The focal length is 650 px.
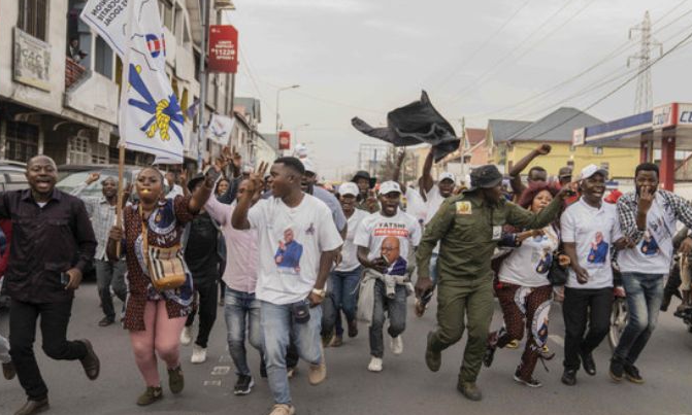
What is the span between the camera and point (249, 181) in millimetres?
4468

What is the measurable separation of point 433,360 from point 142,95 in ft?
11.5

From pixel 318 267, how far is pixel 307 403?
111 cm

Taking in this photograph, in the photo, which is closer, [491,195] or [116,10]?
[491,195]

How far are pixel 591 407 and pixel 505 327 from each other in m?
0.99

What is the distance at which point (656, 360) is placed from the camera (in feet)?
21.3

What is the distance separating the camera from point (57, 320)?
462cm

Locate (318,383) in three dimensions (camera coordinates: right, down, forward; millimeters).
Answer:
(-214, 1361, 5024)

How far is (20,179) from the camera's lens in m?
8.56

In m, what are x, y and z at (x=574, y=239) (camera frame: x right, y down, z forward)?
(1.96, 0.27, 5.51)

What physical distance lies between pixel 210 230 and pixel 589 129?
29959 mm

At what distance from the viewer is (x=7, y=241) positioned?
15.3 ft

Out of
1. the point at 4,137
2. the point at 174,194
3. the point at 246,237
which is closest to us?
the point at 246,237

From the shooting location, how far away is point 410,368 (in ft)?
19.9

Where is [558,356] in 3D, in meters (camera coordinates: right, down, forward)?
(2.16, 1.52, 6.54)

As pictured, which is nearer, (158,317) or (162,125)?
(158,317)

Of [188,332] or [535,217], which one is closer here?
[535,217]

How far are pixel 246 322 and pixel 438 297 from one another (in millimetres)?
1599

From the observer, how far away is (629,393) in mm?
5312

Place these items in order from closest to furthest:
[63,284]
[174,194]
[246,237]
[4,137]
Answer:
1. [63,284]
2. [246,237]
3. [174,194]
4. [4,137]

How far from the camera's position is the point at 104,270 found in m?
7.69

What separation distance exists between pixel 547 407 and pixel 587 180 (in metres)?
1.93

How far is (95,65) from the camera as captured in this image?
20904 mm
